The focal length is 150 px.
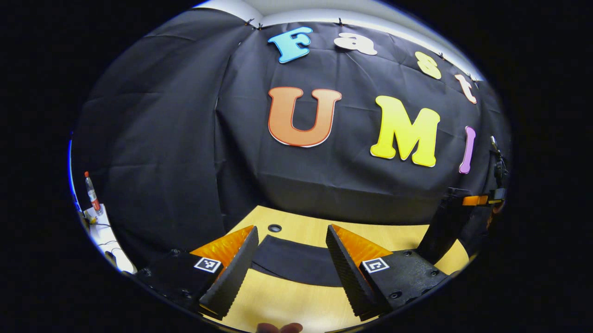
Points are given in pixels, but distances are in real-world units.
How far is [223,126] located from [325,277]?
783 mm

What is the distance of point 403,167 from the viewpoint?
19.79 inches

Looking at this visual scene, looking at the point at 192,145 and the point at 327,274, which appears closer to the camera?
the point at 327,274

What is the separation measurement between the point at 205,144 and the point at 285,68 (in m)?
0.56

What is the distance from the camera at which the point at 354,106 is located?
1.682ft

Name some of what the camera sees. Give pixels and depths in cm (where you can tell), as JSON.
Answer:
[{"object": "jeans", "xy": [296, 261], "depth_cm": 33.9}, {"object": "tabletop", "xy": [287, 300]}, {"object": "bottle", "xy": [91, 192]}]

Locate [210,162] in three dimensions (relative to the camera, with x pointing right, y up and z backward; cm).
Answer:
(-41.4, 4.2, -63.3)

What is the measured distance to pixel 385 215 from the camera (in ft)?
1.87

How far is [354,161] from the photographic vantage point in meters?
0.55

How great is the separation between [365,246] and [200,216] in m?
0.77

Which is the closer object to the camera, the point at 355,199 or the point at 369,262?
the point at 369,262

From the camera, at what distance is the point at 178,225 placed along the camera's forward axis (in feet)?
1.66

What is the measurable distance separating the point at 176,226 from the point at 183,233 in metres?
0.06

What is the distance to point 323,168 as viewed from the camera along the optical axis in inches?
23.16

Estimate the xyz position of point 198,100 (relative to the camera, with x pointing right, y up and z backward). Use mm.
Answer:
(-453, 372, -512)

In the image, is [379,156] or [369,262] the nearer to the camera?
[369,262]

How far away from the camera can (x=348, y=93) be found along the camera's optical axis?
1.664 ft

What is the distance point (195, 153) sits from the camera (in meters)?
0.57
